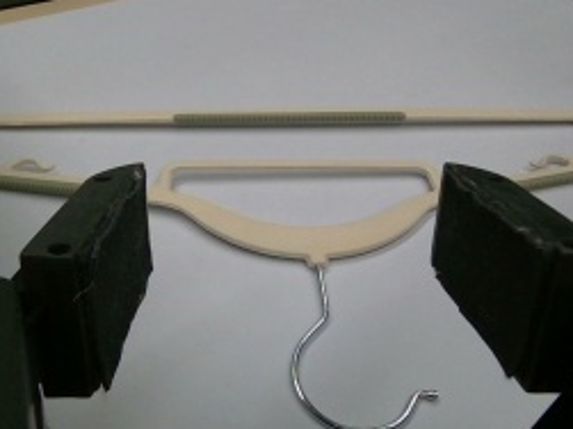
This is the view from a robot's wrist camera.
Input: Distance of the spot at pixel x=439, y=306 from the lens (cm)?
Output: It's about 22.1 centimetres away.
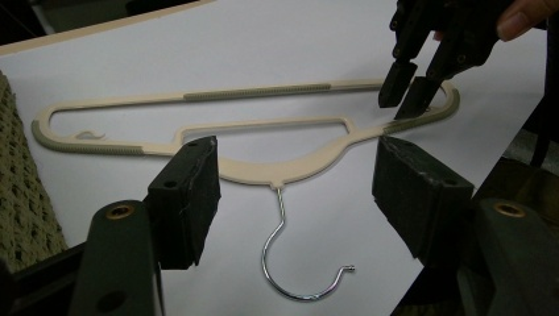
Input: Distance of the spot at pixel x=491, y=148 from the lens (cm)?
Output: It's about 25.1 centimetres away.
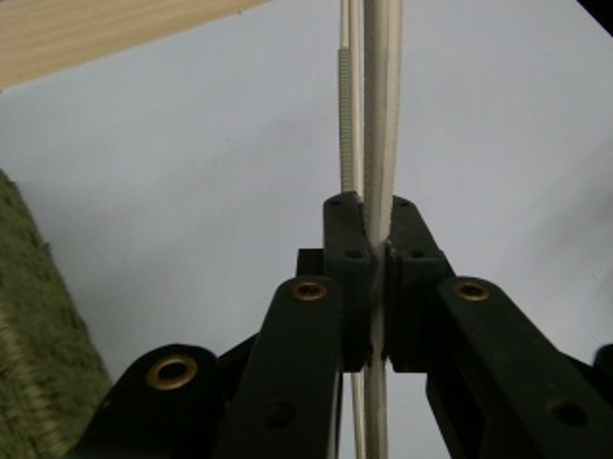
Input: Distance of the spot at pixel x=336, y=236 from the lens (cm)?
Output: It's about 9.3 centimetres away.
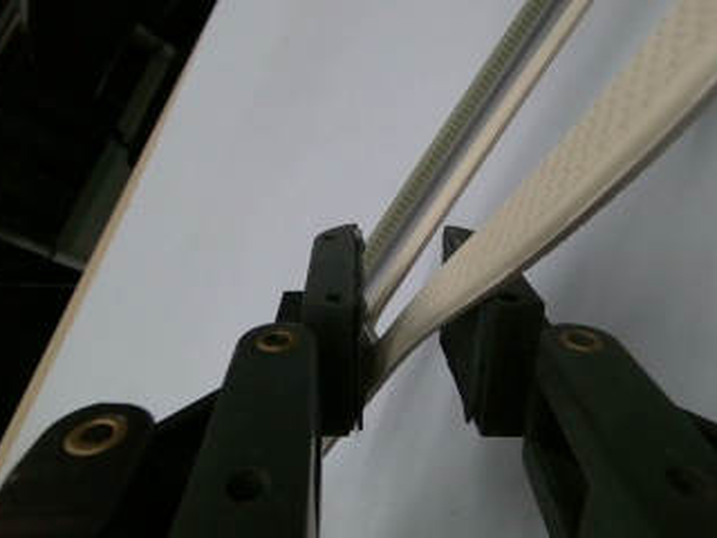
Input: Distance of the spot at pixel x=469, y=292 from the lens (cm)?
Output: It's about 7.8 centimetres away.
